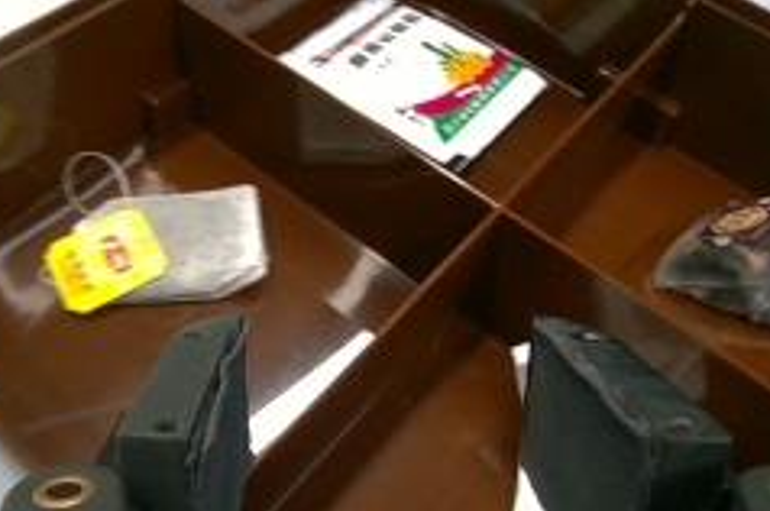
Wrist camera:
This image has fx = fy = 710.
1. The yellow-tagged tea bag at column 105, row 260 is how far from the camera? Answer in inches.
8.3
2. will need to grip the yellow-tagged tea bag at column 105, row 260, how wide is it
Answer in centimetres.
3.3
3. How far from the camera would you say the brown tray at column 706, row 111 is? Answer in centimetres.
25.4
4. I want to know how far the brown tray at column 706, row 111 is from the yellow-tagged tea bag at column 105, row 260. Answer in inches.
8.6
